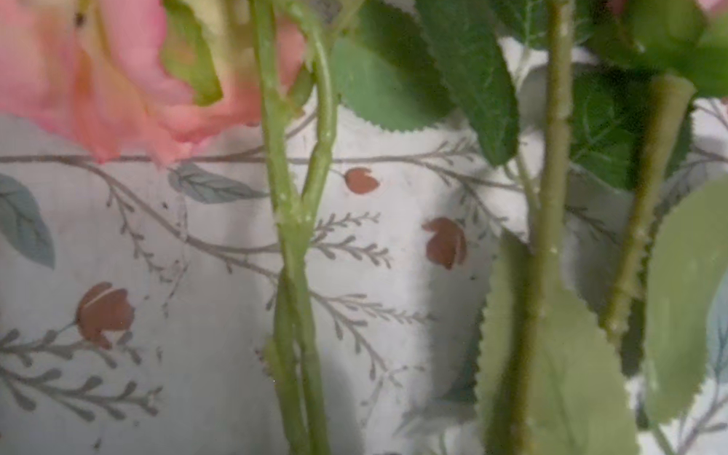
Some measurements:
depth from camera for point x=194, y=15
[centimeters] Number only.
8.9
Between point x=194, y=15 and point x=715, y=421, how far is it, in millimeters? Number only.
153
